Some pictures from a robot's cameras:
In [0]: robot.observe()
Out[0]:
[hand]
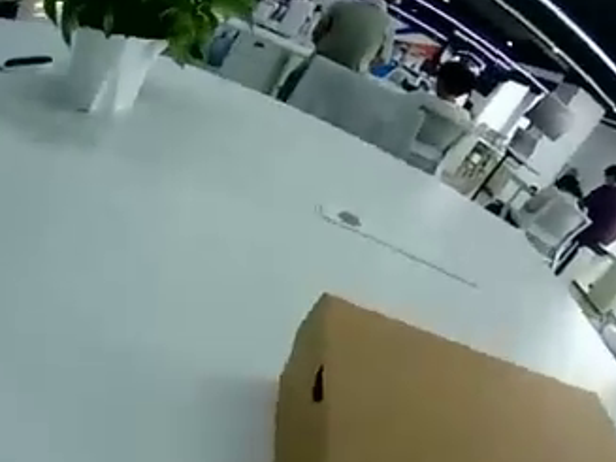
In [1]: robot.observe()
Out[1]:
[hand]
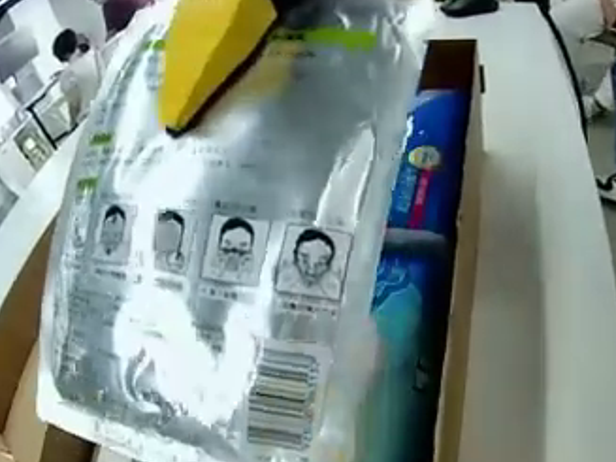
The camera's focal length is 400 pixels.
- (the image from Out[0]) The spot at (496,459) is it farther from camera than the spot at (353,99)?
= No.
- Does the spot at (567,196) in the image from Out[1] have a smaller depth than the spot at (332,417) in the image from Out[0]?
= No.
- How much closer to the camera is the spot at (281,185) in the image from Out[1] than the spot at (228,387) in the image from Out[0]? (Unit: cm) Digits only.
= 17.3
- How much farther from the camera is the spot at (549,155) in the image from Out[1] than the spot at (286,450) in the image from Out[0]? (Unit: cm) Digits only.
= 4.4
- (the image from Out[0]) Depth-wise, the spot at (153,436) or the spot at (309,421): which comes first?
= spot at (309,421)
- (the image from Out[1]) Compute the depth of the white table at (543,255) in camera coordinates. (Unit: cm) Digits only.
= 19.9
